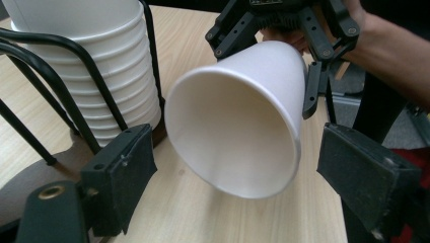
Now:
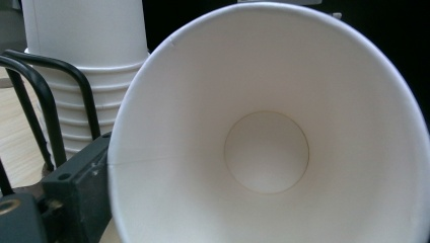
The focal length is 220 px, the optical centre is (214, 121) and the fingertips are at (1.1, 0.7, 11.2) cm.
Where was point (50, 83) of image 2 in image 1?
[50, 59]
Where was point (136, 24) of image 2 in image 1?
out of view
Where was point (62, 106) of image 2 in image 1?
[69, 80]
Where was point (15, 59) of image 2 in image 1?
[8, 41]
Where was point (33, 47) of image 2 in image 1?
[20, 24]
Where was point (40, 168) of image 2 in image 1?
[67, 133]
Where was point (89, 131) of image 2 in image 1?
[102, 99]
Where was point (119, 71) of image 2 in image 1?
[115, 34]
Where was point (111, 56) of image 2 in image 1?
[103, 20]
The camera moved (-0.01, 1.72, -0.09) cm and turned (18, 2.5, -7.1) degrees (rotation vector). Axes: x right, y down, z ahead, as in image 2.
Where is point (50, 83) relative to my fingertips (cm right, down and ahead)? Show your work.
Same point in image 1: (50, 59)
Lens distortion: small
Without the rotation = (50, 59) rotated by (-18, -2.5, 7.1) degrees = (48, 109)
Shift in y = 109 - 83 = 26 px
Pixels from centre = 109 - 121 = -12 px
Depth = (focal length * move down - pixels from centre * move ahead) / shift = (220 * 1.72 - (-12) * (-0.09)) / 26 = (378.4 - 1.08) / 26 = 377.32 / 26 = 14.5 cm
Right of the camera = (x - centre x) * depth / focal length = (50 - 214) * 14.5 / 220 = -10.8 cm
Down from the camera = (y - centre y) * depth / focal length = (83 - 121) * 14.5 / 220 = -2.5 cm
From the fingertips = (right, down, depth) - fingertips = (-10.8, -2.5, 14.5) - (1.1, 0.7, 11.2) = (-11.9, -3.2, 3.3) cm
Between the fingers? no
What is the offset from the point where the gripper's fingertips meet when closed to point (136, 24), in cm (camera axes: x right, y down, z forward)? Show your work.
Same point in image 1: out of view, so can't triangulate
Depth by eye: about 16.0 cm
Right of the camera = (x - centre x) * depth / focal length = (136 - 214) * 16.0 / 220 = -5.7 cm
Down from the camera = (y - centre y) * depth / focal length = (24 - 121) * 16.0 / 220 = -7.1 cm
From the fingertips = (right, down, depth) - fingertips = (-5.7, -7.1, 16.0) - (1.1, 0.7, 11.2) = (-6.8, -7.8, 4.8) cm
Between the fingers? no
